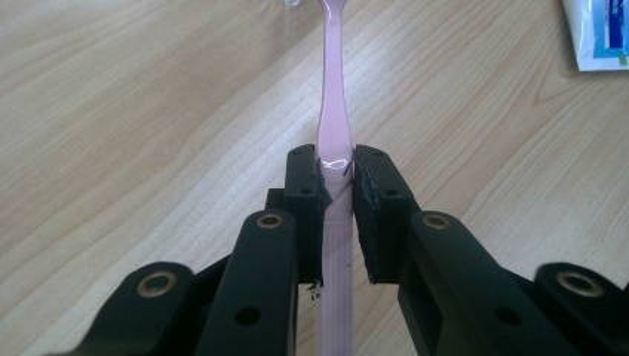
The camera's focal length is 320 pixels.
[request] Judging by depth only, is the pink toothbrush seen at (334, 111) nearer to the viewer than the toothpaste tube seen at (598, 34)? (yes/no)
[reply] yes
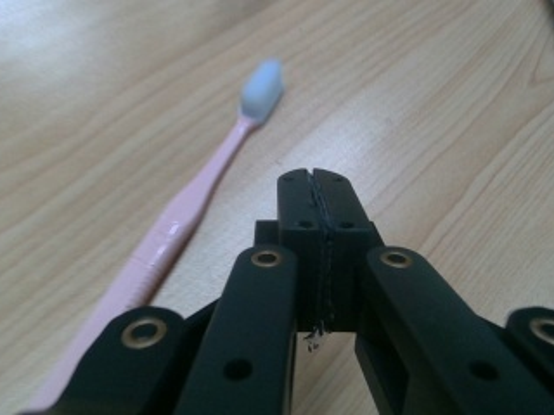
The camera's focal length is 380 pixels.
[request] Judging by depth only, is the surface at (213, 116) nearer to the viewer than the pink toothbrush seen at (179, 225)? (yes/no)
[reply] no
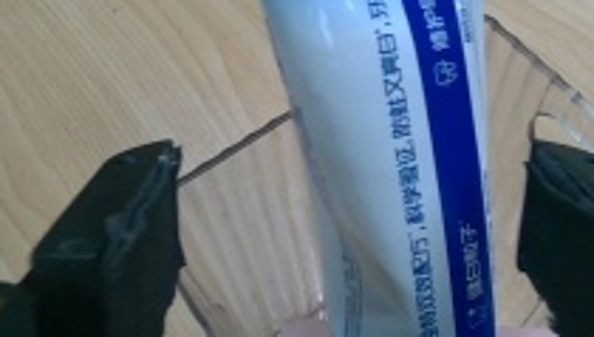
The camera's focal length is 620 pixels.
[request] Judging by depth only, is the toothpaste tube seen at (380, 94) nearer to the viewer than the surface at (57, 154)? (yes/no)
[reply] yes
